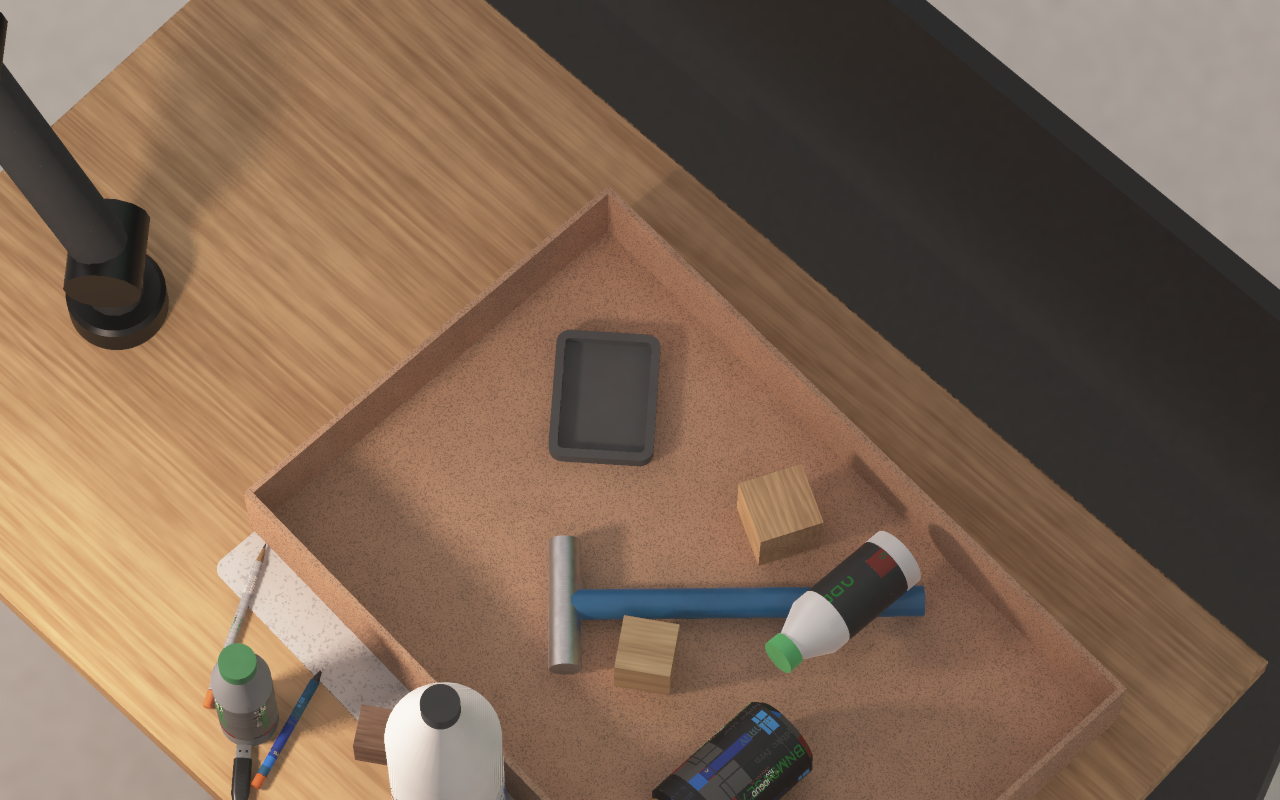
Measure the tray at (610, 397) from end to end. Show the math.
Real size ≈ 8.6 cm
Endpoints: (552, 394), (656, 401)
Size in pixels = √((656 - 552)² + (401 - 394)²) = 104 px
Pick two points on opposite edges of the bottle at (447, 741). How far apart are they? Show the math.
Real size ≈ 8.6 cm
Endpoints: (385, 741), (501, 741)
Size in pixels = 501 - 385 = 116 px
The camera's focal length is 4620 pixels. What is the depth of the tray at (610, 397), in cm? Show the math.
Depth = focal length · real size / size in pixels = 4620 · 8.6 / 104 = 382.0 cm
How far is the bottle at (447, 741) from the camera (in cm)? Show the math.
Depth = focal length · real size / size in pixels = 4620 · 8.6 / 116 = 342.5 cm
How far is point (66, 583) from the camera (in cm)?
375.8
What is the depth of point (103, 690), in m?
3.730
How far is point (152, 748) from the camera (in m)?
4.683
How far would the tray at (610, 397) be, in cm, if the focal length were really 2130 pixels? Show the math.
Depth = focal length · real size / size in pixels = 2130 · 8.6 / 104 = 176.1 cm
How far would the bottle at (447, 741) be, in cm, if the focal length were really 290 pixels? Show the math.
Depth = focal length · real size / size in pixels = 290 · 8.6 / 116 = 21.5 cm
